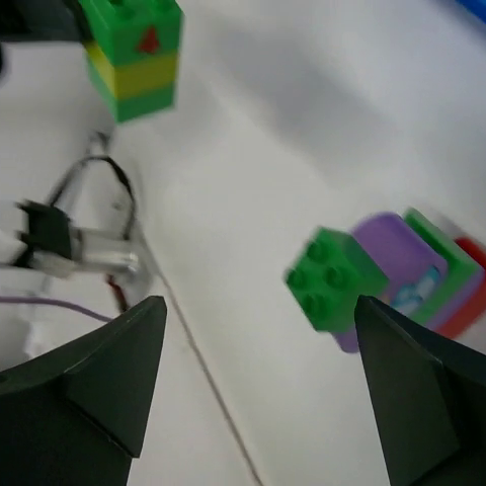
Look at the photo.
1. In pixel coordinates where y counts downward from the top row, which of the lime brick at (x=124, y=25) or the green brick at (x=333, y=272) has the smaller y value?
the lime brick
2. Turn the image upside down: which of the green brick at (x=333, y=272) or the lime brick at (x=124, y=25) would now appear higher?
the green brick
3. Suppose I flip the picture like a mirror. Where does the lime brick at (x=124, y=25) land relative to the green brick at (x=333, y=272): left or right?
right
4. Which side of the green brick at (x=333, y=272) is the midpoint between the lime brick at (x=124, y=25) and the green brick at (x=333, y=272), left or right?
left
